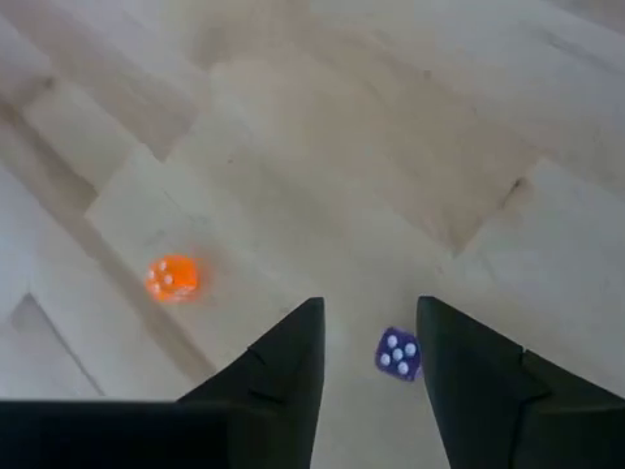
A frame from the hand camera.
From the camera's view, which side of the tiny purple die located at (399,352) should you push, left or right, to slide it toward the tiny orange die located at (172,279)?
right
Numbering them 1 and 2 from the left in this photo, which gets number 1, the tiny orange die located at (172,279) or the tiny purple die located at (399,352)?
the tiny orange die
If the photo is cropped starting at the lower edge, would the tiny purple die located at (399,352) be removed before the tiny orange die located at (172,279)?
yes
